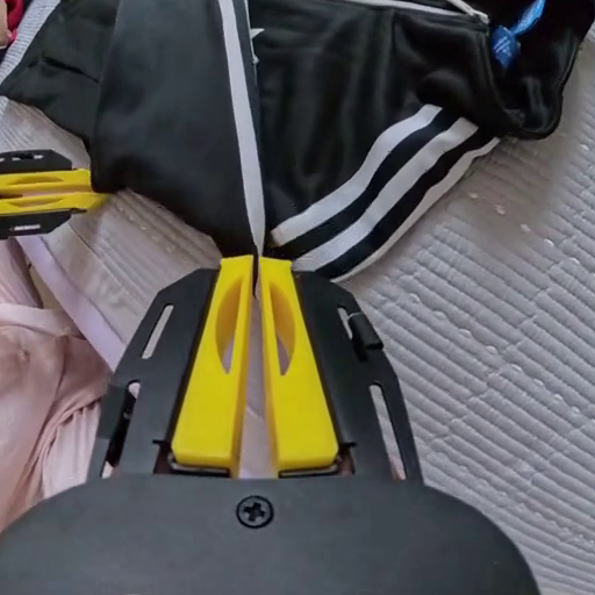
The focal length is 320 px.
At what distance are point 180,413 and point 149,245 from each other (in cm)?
20.0

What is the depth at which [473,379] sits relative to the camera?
0.539ft

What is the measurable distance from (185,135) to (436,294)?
0.185m

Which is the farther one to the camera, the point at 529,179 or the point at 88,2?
the point at 88,2

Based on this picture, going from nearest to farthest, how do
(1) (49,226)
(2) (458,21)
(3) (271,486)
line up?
(3) (271,486) → (2) (458,21) → (1) (49,226)

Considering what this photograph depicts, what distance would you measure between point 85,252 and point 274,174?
0.201 m

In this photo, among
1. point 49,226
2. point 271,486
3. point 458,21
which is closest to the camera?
point 271,486

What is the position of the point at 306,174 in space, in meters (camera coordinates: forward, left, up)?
(0.180, -0.006, 0.071)

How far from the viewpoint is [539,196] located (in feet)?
0.493

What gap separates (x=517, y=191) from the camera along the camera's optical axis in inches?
6.06

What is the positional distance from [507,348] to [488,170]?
9.7cm

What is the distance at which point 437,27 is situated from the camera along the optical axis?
13.6cm

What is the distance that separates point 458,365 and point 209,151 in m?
0.195

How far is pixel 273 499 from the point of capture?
50 millimetres

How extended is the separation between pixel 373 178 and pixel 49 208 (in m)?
0.231

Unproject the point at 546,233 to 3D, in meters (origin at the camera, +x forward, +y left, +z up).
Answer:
(0.150, -0.139, 0.031)

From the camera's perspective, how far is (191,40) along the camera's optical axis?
183 mm

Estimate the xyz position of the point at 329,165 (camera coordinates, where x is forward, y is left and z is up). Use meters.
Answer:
(0.176, -0.019, 0.075)

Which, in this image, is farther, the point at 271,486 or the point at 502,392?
the point at 502,392

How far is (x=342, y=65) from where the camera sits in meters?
0.172

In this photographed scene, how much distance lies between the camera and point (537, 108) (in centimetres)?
12.9

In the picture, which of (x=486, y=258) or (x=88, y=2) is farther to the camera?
(x=88, y=2)

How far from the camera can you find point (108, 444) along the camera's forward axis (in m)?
0.059
